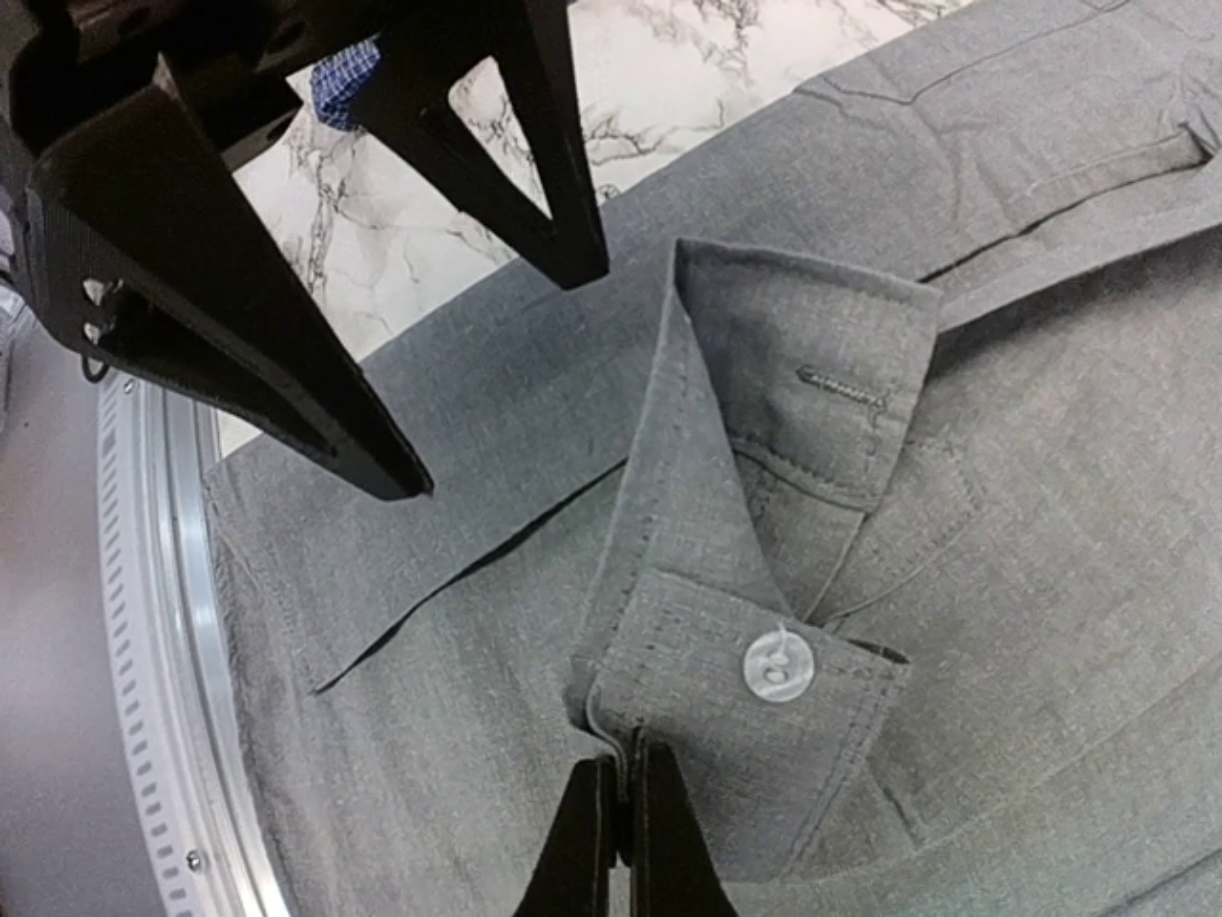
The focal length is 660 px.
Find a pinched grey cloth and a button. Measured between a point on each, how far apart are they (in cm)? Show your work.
Pinched grey cloth: pixel (881, 402), depth ≈ 13.0 cm
Button: pixel (778, 663), depth ≈ 9.7 cm
Difference across the image ≈ 5.4 cm
Depth difference = 13.0 - 9.7 = 3.3 cm
Total distance = √(difference across the image² + depth difference²) = √(5.4² + 3.3²) = 6.3 cm
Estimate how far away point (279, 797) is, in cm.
19.5
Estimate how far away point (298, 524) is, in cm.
22.2
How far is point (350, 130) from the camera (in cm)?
30.7
